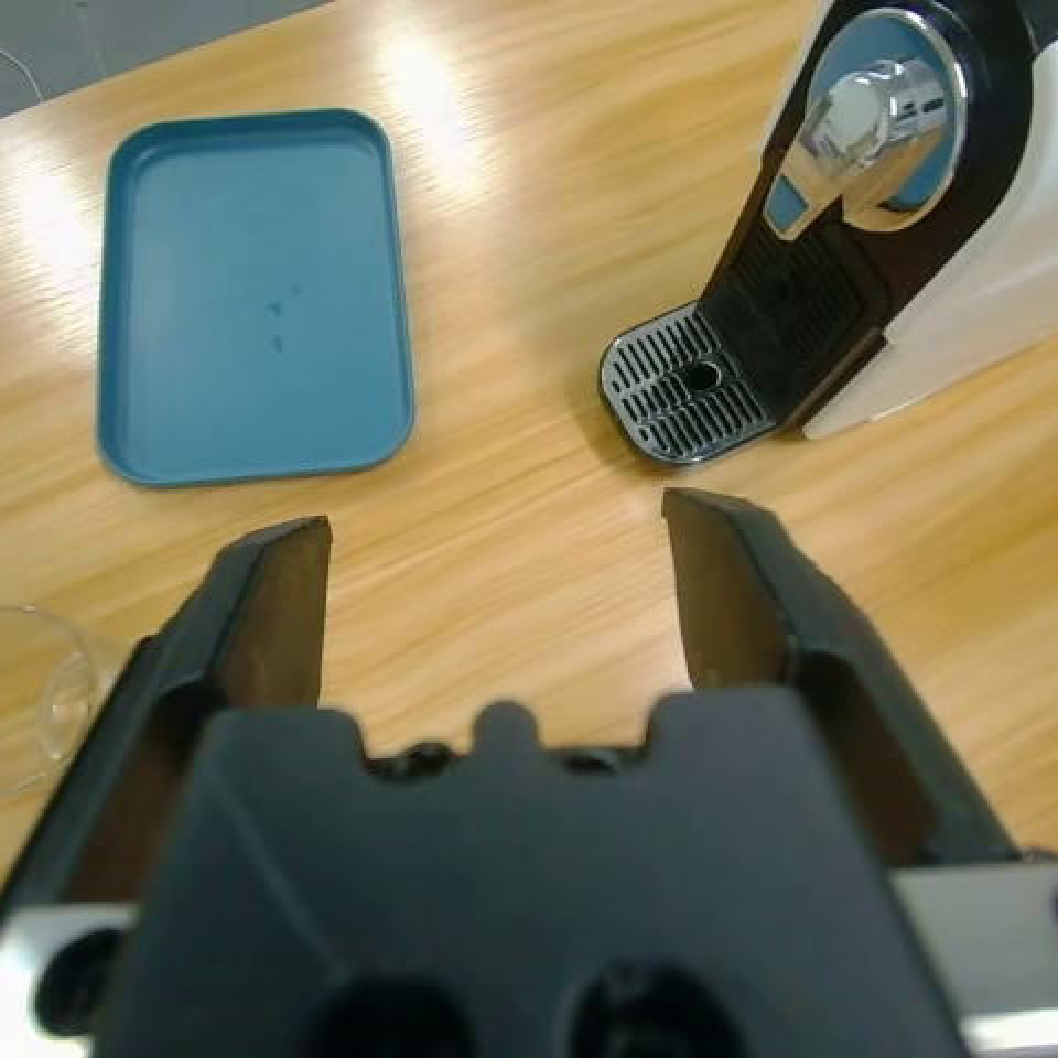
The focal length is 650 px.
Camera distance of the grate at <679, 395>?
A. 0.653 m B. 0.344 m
B.
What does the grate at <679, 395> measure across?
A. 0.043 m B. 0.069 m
B.
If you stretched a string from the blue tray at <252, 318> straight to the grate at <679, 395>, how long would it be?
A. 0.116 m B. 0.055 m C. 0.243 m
C.
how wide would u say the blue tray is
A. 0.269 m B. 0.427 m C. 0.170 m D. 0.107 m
C.
